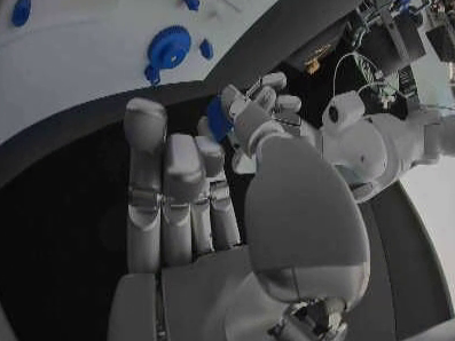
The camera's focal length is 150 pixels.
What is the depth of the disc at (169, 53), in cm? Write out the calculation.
Real span: about 4.3 cm
Edges: (169, 28), (169, 68)
Apparent span = 68 - 28 = 40 px
Depth = focal length * real span / apparent span = 150 * 4.3 / 40 = 16.1 cm
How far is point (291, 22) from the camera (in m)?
0.318
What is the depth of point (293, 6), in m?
0.254
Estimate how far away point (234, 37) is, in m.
0.255
